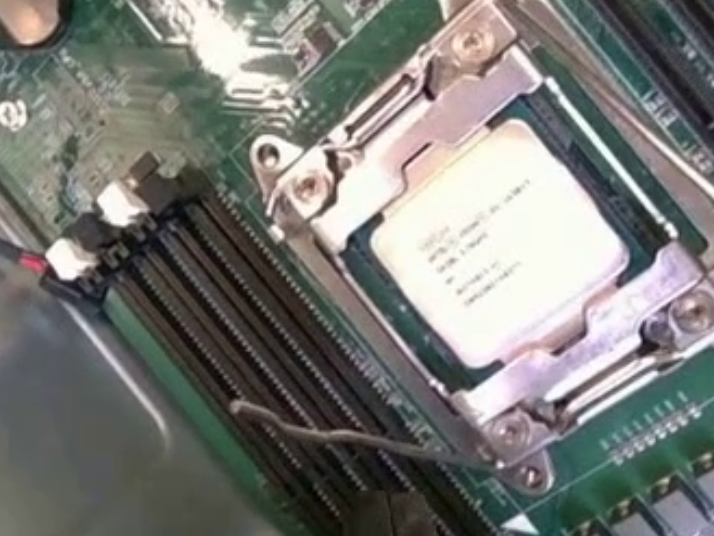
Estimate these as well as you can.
I want to know how far the cpu located at x=500, y=272 is from the camera. Use centimetres. Roughly is fine.
18
Quick sanity check: pixel x=448, y=428 more than 8.1cm out from the camera?
yes
Need depth of pixel x=660, y=77 from the camera. Use centimetres. Roughly is fine.
17
How much distance separates the camera from pixel x=691, y=176, in centimetres? Roughly is fine.
17
Distance of pixel x=469, y=380 from the lens, in centimetres? Roughly is fine.
19
Find the distance between pixel x=539, y=281 and the camera. Use centimetres. Roughly is fine.
18
Is pixel x=224, y=129 less than 27cm out from the lens?
yes
